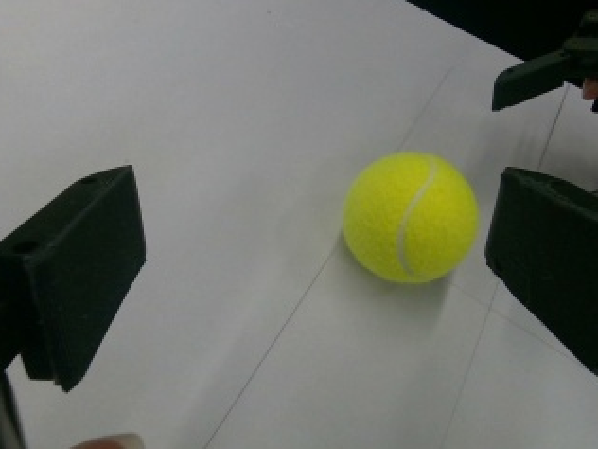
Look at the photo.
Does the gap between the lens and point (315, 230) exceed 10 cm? Yes
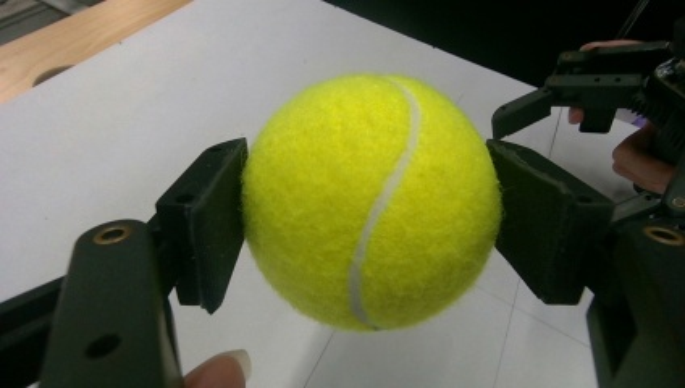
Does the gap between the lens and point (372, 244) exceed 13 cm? No
